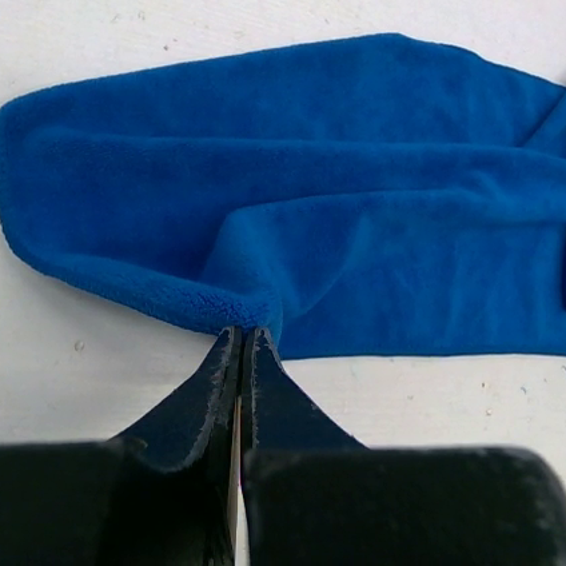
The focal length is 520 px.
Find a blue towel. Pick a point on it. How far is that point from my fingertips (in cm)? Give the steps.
Where the fingertips would meet: pixel (248, 336), depth ≈ 14.8 cm
Blue towel: pixel (382, 192), depth ≈ 26.9 cm
Ahead = object depth − fingertip depth = 26.9 − 14.8 = 12.1 cm
Right of the fingertips ≈ 6.3 cm
Down from the fingertips ≈ -5.4 cm
Distance = √(ahead² + right² + down²) = √(12.1² + 6.3² + (-5.4)²) = 14.7 cm
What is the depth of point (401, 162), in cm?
27.8
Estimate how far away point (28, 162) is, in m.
0.214
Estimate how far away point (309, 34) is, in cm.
28.2
